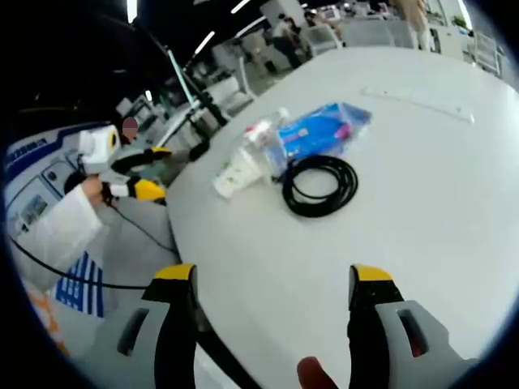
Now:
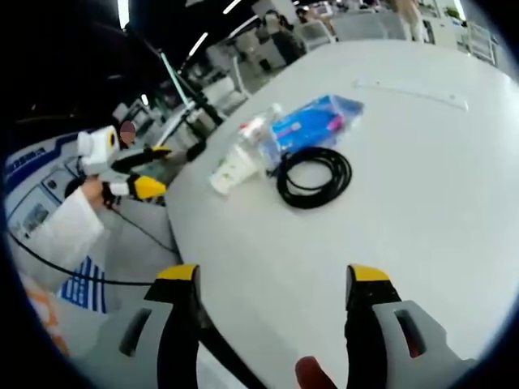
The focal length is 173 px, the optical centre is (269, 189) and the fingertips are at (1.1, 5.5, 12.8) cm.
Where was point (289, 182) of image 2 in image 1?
[294, 189]
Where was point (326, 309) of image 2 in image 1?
[327, 314]
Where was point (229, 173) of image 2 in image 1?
[234, 176]
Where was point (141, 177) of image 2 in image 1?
[141, 180]
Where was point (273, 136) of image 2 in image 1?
[280, 141]
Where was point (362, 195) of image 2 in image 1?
[369, 204]
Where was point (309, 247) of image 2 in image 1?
[313, 255]
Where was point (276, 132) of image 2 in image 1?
[283, 137]
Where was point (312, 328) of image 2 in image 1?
[312, 332]
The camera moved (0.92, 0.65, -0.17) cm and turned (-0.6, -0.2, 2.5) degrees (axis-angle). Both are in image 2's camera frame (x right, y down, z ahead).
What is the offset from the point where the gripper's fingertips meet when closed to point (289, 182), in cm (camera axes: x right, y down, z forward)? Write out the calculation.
In image 1: (294, 189)
Lens distortion: small
With the camera's turn undone = (294, 189) rotated by (0.6, 0.2, -2.5) degrees = (295, 186)
Parallax in x = 295 - 289 = 6 px, too small to triangulate
Depth by eye ≈ 27.6 cm
Right of the camera = (x - centre x) × depth / focal length = (289 - 269) × 27.6 / 173 = 3.2 cm
Down from the camera = (y - centre y) × depth / focal length = (182 - 189) × 27.6 / 173 = -1.1 cm
Offset = (right, down, depth) - fingertips = (3.2, -1.1, 27.6) - (1.1, 5.5, 12.8) = (2.1, -6.6, 14.8) cm
Between the fingers? no
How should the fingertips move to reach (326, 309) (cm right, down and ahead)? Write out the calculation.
In image 1: (327, 314)
Lens distortion: too large to triangulate
Depth by eye ≈ 14.7 cm
Right of the camera ≈ 6.2 cm
Down from the camera ≈ 13.1 cm
Offset = (right, down, depth) - fingertips = (6.2, 13.1, 14.7) - (1.1, 5.5, 12.8) = (5.1, 7.6, 1.9) cm
Between the fingers? no
